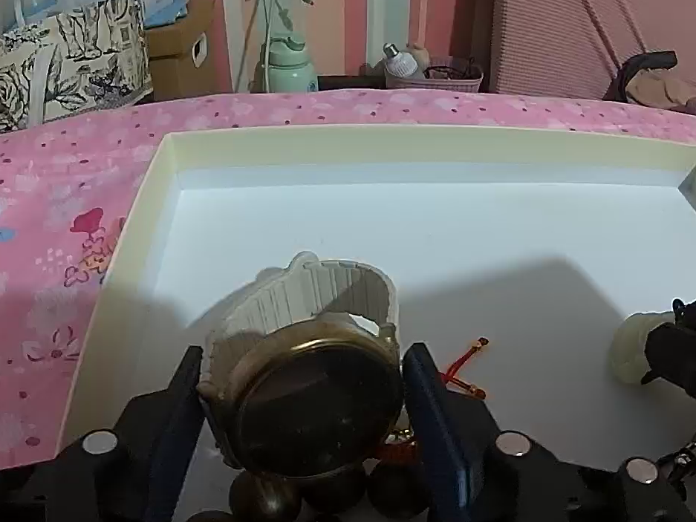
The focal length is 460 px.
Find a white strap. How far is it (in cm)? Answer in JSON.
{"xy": [305, 294], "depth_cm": 15.0}
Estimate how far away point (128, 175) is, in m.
0.24
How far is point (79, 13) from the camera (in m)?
0.46
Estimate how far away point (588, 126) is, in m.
0.27
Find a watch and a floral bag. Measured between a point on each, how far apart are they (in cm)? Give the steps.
Watch: pixel (320, 409), depth ~ 9.7 cm
Floral bag: pixel (60, 67), depth ~ 47.0 cm
Difference across the image ~ 38.8 cm
Depth difference = 47.0 - 9.7 = 37.3 cm
Distance = sqrt(difference across the image**2 + depth difference**2) = sqrt(38.8**2 + 37.3**2) = 53.8 cm
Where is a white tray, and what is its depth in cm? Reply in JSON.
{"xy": [379, 138], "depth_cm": 21.4}
